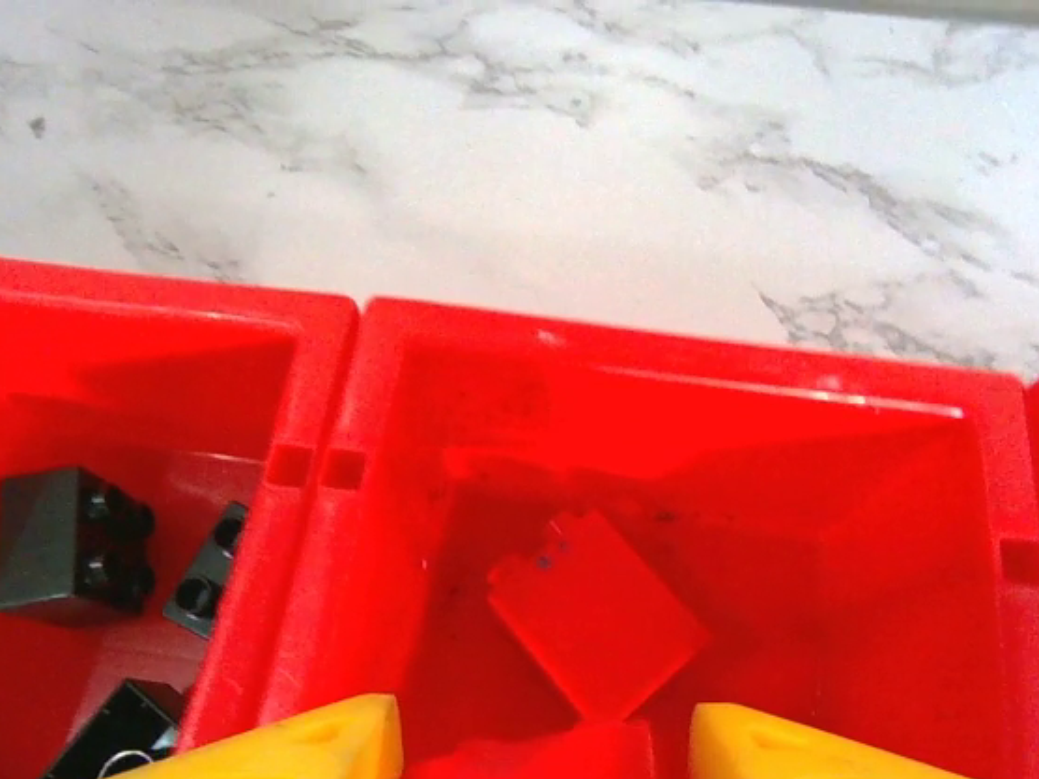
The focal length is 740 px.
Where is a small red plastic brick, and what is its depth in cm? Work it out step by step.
Location: (587, 608)
Edges: (537, 554), (658, 688)
Span in pixels = sqrt((658 - 537)**2 + (688 - 554)**2) = 181 px
Real span ~ 3.8 cm
Distance = focal length * real span / span in pixels = 740 * 3.8 / 181 = 15.5 cm
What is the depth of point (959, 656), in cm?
12.3
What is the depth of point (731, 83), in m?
0.258
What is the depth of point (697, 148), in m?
0.247
